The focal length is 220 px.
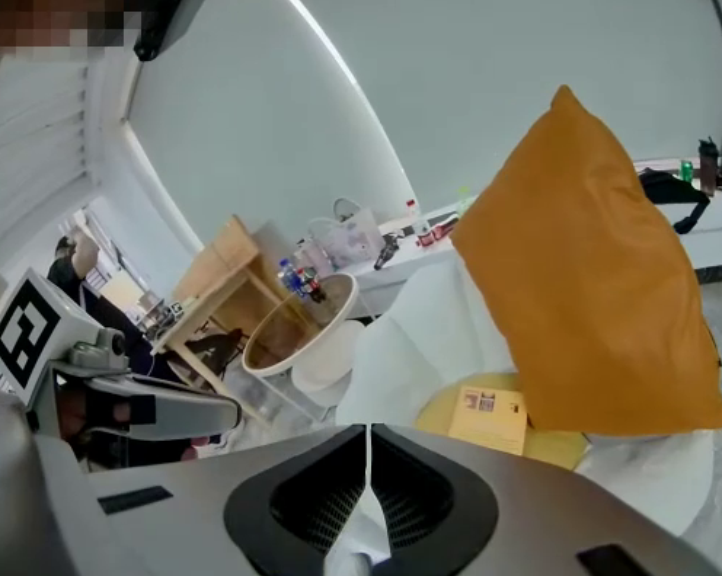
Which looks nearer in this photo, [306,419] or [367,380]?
[367,380]

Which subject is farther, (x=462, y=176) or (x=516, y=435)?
(x=462, y=176)

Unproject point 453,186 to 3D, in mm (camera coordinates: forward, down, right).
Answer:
(874, -441, 388)

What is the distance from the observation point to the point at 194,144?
1.179m

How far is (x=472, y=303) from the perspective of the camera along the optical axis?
0.542 m

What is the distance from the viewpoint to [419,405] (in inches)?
20.42

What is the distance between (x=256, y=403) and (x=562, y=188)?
1789 mm

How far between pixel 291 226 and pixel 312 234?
0.334m

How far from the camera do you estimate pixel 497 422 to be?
0.366 m

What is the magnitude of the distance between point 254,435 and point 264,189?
59.50 inches

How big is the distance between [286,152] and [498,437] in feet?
4.799

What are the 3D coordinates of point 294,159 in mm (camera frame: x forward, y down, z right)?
(1117, -705, -359)

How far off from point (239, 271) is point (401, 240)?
910mm

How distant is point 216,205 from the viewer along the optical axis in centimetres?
145.4

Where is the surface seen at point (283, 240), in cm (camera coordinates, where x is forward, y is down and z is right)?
(148.1, -33.0, -53.2)

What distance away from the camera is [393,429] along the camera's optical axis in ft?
0.297

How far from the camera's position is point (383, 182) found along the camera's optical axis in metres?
1.078

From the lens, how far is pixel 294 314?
1329 mm

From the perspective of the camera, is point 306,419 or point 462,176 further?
point 306,419

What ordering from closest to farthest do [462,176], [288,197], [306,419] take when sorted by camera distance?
[462,176] < [306,419] < [288,197]

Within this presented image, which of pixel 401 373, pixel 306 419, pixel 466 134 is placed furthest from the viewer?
pixel 306 419

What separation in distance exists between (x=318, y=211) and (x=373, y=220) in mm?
359

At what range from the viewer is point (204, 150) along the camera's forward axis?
119.4 centimetres
